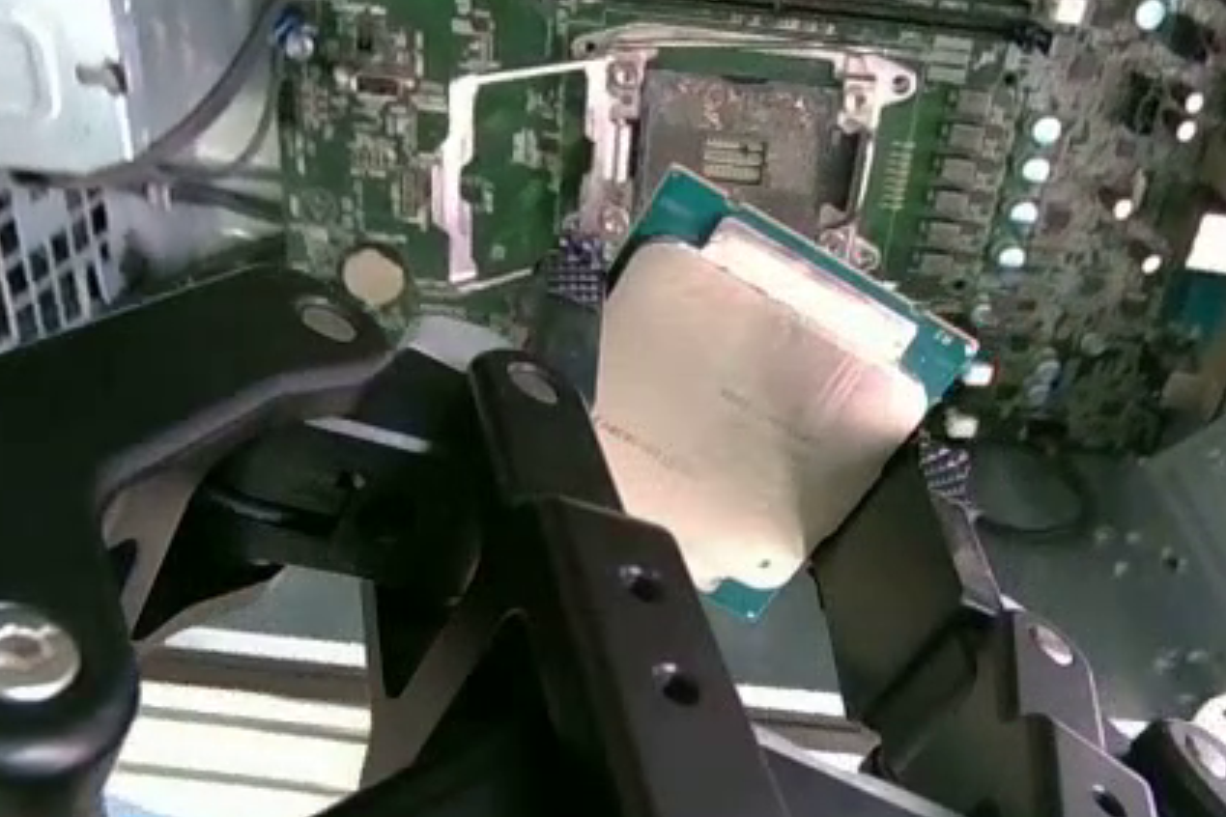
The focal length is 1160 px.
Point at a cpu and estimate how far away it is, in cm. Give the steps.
Location: (766, 404)
Edge pixels: (600, 319), (870, 487)
Size in the image = √((870 − 600)² + (487 − 319)²) = 318 px
Actual size ≈ 4.2 cm
Distance from the camera = focal length × actual size ÷ size in the image = 1160 × 4.2 ÷ 318 = 15.3 cm
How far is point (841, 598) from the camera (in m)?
0.149
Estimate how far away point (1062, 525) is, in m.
0.365
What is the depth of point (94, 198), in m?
0.375
